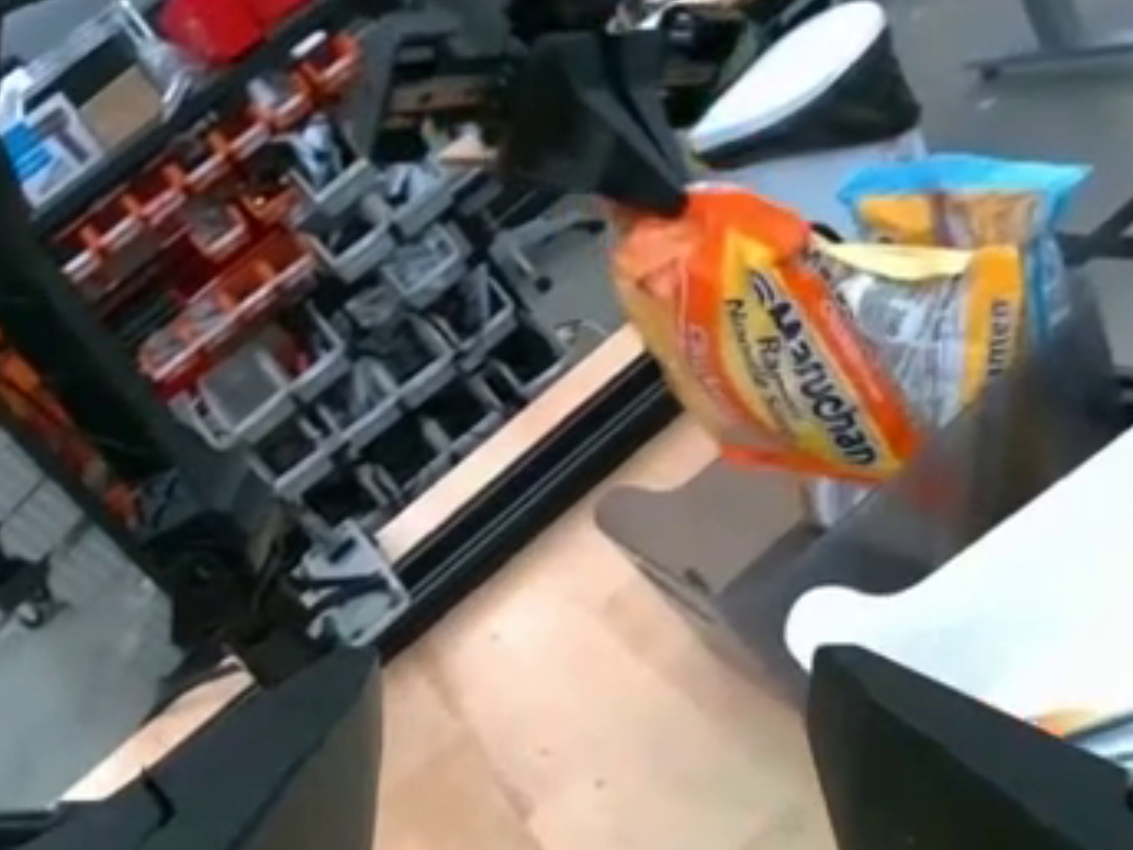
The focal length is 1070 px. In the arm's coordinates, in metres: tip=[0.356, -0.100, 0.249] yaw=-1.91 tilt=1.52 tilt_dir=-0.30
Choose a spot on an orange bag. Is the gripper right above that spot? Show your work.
Orange bag: at (722, 268)
Where the gripper would land: below the picture
Offset right in the picture ≈ 0.050 m
Offset up in the picture ≈ 0.298 m
Picture right, in the arm's axes = (cos(yaw), sin(yaw)) = (cos(-1.91), sin(-1.91)) = (-0.333, -0.943)
Picture up, in the arm's axes = (-sin(yaw), cos(yaw)) = (0.943, -0.333)
Move = offset right * picture right + offset up * picture up = 0.050 * (-0.333, -0.943) + 0.298 * (0.943, -0.333) = (0.264, -0.146) m
New position = tip + move = (0.356, -0.100) + (0.264, -0.146) = (0.620, -0.246) m
Distance to move = sqrt(0.264^2 + (-0.146)^2) = 0.302 m
Lined up (within 0.02 m)? 0.302 >= 0.02, so no
